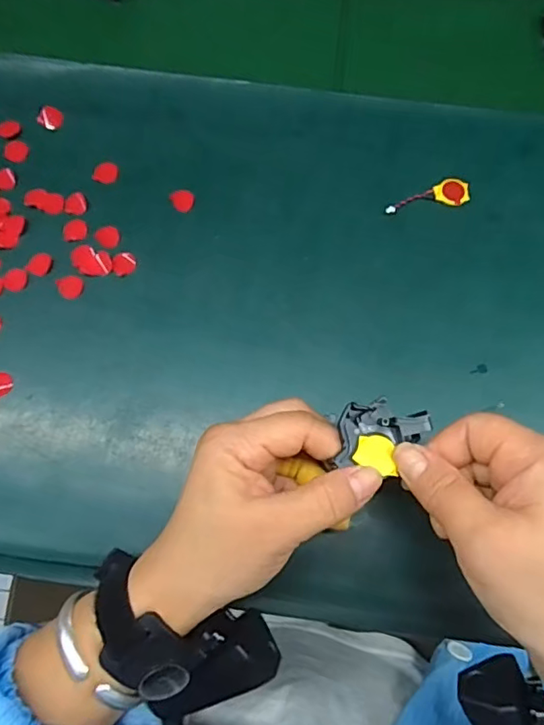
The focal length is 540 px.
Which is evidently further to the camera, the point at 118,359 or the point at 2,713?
the point at 118,359

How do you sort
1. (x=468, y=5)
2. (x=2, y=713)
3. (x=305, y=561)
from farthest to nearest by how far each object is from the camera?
(x=468, y=5)
(x=305, y=561)
(x=2, y=713)

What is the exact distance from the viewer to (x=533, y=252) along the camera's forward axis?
14.46 inches

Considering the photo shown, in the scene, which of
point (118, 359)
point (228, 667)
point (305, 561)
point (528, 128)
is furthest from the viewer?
point (528, 128)

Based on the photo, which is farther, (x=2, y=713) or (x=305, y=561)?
(x=305, y=561)

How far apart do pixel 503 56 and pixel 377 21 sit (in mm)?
104

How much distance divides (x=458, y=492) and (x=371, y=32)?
37.6 cm

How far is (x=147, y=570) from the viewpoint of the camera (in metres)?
0.259

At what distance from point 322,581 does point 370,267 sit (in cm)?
20.2

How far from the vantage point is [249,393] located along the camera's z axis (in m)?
0.344

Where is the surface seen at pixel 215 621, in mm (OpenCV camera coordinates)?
(-29, 134, 278)

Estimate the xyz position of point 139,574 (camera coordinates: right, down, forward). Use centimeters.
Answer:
(-6.4, 10.3, 26.0)

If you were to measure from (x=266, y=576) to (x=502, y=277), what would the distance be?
0.251 m

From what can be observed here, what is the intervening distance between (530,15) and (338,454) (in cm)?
39.5

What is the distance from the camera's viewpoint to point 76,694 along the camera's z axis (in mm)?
246

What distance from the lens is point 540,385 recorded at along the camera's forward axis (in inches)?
13.60

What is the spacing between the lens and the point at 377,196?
37.4cm

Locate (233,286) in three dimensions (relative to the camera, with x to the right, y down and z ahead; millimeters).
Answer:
(-26, -51, 362)

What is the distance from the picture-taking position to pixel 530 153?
38.7 cm

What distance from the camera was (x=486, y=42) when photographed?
42.9cm

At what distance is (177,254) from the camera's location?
1.215 feet

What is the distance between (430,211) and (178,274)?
0.590 ft
